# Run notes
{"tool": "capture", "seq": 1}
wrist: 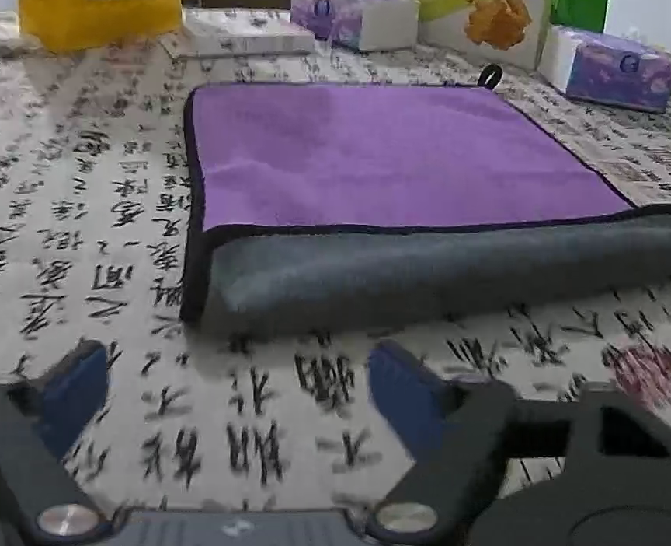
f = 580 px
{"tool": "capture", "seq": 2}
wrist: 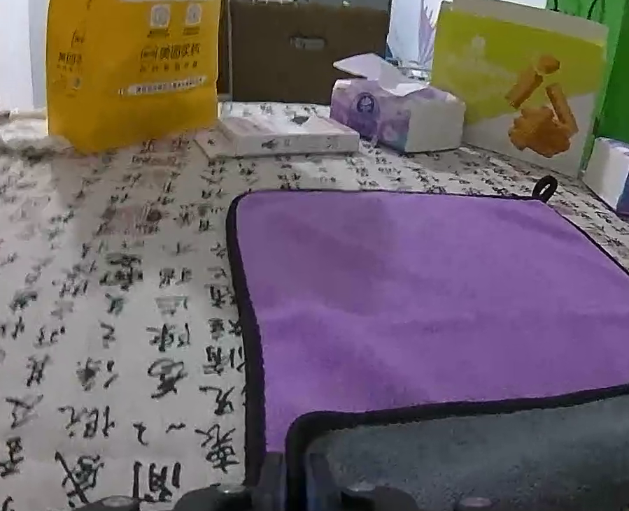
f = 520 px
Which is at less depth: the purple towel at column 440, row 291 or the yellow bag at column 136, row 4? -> Going with the purple towel.
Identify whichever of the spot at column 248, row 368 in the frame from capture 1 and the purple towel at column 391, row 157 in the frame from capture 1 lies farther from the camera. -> The purple towel at column 391, row 157 in the frame from capture 1 is deeper.
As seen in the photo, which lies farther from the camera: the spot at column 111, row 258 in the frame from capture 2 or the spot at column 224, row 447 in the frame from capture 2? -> The spot at column 111, row 258 in the frame from capture 2 is the farther one.
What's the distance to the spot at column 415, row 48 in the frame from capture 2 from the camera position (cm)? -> Maybe 244.1 cm.
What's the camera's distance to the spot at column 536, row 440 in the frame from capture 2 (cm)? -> The camera is 16.8 cm from the spot at column 536, row 440 in the frame from capture 2.
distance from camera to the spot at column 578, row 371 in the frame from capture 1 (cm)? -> The camera is 22.4 cm from the spot at column 578, row 371 in the frame from capture 1.
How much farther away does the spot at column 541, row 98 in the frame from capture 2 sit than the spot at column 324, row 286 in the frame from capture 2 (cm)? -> Looks like 27.6 cm.
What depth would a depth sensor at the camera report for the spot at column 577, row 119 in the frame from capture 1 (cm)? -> 50.2 cm from the camera.
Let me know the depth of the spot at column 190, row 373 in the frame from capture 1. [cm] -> Roughly 20.3 cm.
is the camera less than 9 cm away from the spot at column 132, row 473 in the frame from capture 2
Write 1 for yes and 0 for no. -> 0
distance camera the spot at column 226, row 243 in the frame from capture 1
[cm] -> Maybe 24.4 cm.
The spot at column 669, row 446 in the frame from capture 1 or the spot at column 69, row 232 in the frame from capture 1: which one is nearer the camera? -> The spot at column 669, row 446 in the frame from capture 1 sits closer.
